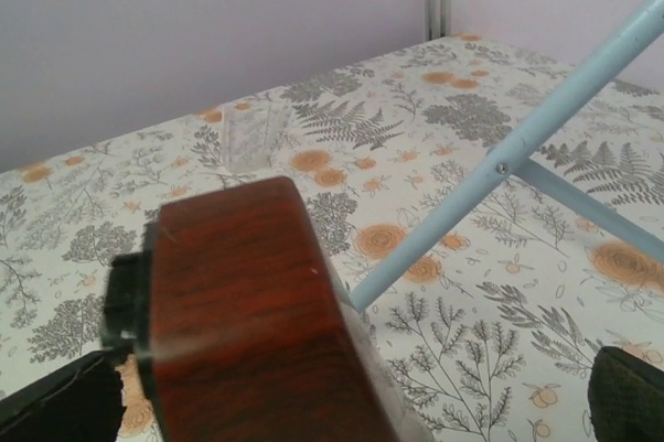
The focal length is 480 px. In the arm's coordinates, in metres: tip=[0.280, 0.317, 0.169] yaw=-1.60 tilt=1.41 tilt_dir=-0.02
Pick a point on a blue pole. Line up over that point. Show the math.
Blue pole: pixel (481, 183)
Where the gripper would land: (357, 380)
Gap right in the picture ~ 0.052 m
Gap up in the picture ~ 0.125 m
Picture right, in the arm's axes = (cos(yaw), sin(yaw)) = (cos(-1.60), sin(-1.60)) = (-0.029, -1.000)
Picture up, in the arm's axes = (-sin(yaw), cos(yaw)) = (1.000, -0.029)
Move = gap right * picture right + gap up * picture up = 0.052 * (-0.029, -1.000) + 0.125 * (1.000, -0.029) = (0.123, -0.056) m
Goal = tip + move = (0.280, 0.317) + (0.123, -0.056) = (0.403, 0.261) m
Length of the move = sqrt(0.123**2 + (-0.056)**2) = 0.135 m
Already lined up (within 0.02 m)? 0.135 >= 0.02, so no
